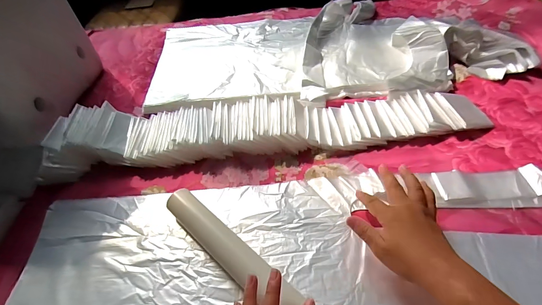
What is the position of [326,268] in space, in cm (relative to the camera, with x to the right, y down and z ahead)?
(7.0, 14.5, 36.9)

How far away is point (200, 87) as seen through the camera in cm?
59.2

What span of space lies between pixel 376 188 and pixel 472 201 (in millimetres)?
127

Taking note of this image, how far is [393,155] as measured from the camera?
473mm

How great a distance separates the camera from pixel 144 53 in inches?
28.37

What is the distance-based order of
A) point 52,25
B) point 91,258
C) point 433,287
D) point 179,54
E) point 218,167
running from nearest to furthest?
point 433,287 < point 91,258 < point 218,167 < point 52,25 < point 179,54

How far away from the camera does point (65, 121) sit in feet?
1.661

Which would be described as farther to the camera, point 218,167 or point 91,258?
point 218,167

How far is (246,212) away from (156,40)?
56.9cm

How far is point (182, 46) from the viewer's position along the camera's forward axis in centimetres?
69.7

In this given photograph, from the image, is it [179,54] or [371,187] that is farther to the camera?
[179,54]

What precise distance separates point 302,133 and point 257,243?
0.188 meters

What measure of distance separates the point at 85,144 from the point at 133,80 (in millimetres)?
230

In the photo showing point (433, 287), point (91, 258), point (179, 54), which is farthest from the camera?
point (179, 54)

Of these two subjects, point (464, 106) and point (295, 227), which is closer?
point (295, 227)

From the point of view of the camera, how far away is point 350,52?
627mm

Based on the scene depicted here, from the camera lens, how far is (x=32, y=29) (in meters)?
0.512

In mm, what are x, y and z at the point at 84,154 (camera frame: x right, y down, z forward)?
(-314, 3, 495)

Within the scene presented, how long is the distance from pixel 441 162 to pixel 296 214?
0.792 feet

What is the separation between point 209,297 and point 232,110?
28.8cm

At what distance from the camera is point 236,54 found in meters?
0.663

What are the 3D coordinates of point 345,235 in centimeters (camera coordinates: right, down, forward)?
(9.9, 11.1, 39.3)

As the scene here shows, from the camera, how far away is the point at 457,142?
1.558 feet
